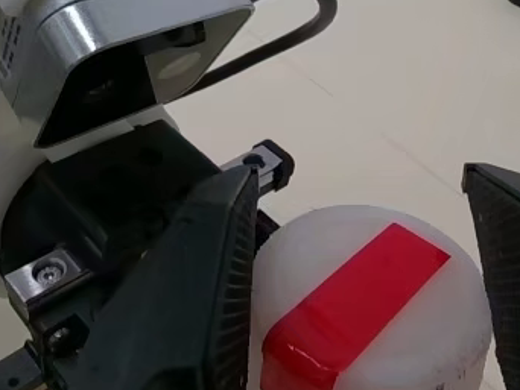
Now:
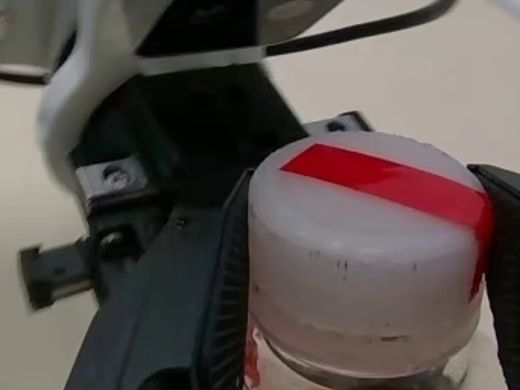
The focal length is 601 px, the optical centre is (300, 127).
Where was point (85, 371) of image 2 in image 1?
on the gripper
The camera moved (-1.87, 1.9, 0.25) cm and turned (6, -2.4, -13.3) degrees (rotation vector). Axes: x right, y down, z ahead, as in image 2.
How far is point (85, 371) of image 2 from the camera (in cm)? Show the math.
Match in image 1: it moves with the camera, so can't triangulate
Depth ≈ 6.1 cm
